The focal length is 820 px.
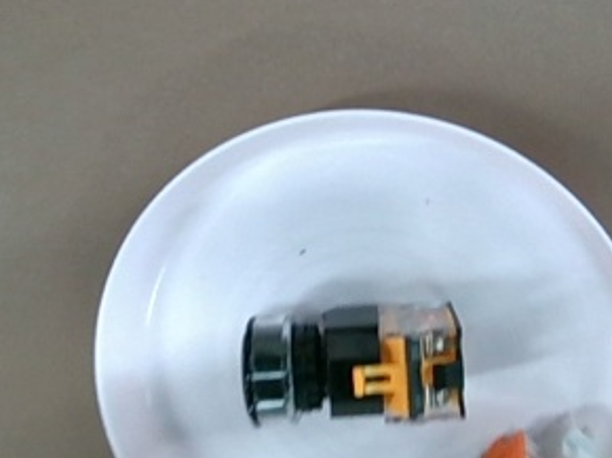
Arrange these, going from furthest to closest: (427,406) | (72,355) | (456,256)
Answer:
(72,355)
(456,256)
(427,406)

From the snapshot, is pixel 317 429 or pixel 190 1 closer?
pixel 190 1

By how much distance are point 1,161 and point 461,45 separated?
0.162 metres

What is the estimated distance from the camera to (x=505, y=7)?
245 millimetres

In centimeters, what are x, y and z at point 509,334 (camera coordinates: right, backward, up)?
(6.8, -26.7, -3.5)

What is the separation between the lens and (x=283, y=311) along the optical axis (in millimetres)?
283

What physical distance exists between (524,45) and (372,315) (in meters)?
0.097

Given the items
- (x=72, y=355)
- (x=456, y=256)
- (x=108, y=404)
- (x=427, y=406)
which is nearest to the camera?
(x=427, y=406)

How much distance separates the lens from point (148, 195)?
287mm

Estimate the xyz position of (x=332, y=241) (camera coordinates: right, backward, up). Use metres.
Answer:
(0.009, -0.273, -0.004)

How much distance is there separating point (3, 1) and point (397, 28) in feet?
0.427

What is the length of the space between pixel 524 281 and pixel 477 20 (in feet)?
0.279

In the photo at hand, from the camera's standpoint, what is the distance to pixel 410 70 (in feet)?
0.841

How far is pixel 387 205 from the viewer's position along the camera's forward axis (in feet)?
0.869

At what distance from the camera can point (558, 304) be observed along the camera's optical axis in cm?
26.0

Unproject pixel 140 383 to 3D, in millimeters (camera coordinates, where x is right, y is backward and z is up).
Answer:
(-57, -295, -54)

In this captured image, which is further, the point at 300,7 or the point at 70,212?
the point at 70,212

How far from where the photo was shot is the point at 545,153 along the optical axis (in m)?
0.253

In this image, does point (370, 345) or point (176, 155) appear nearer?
point (370, 345)

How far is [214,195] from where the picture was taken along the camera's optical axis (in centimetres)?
27.3

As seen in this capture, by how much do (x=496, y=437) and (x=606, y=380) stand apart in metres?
0.043

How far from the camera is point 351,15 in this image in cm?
25.6

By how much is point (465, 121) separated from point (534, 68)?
2.7cm
